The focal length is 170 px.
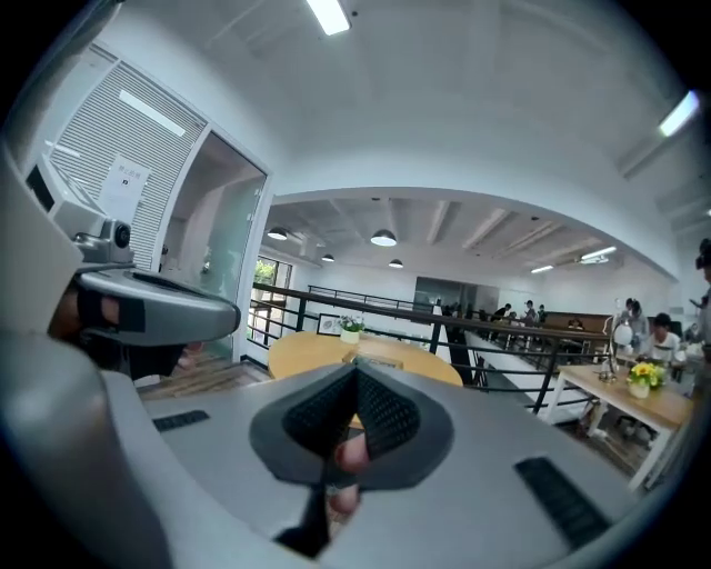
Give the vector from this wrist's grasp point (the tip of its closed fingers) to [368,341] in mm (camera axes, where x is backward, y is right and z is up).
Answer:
(-963, 89, -340)

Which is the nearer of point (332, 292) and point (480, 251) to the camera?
point (480, 251)

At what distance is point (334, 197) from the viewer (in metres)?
1.717

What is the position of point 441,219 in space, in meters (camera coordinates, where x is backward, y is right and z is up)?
(-3.865, 2.198, 1.617)

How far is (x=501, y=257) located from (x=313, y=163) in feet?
20.234

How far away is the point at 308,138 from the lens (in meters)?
1.852

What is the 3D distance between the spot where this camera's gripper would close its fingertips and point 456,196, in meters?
1.704

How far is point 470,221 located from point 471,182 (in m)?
3.142

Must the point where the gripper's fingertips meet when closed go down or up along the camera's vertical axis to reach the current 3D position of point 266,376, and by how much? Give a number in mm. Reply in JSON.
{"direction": "down", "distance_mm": 926}

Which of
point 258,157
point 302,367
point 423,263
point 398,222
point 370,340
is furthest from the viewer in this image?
point 423,263

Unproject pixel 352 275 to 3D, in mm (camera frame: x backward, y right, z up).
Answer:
(-6460, -120, 290)

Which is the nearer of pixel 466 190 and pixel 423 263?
pixel 466 190

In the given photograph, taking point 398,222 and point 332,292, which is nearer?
point 398,222

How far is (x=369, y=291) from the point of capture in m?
6.235

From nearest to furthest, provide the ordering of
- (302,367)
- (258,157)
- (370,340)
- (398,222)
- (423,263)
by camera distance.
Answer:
(302,367) → (370,340) → (258,157) → (398,222) → (423,263)

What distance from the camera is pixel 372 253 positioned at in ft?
20.299

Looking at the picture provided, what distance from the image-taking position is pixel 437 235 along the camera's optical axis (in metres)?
4.772

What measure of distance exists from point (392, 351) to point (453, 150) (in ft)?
6.284

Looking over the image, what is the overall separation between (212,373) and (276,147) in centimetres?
264.9

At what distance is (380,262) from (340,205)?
2.707 meters

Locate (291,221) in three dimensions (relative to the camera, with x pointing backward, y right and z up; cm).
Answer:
(-486.2, -200.3, 190.0)

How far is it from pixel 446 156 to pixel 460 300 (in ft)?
17.364

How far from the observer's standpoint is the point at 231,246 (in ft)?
5.452

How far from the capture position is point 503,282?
4619 millimetres

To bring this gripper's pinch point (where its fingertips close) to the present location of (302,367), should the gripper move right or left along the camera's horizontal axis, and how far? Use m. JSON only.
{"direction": "left", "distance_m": 0.201}

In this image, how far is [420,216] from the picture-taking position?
4092mm

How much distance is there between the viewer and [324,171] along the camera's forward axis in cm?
165.8
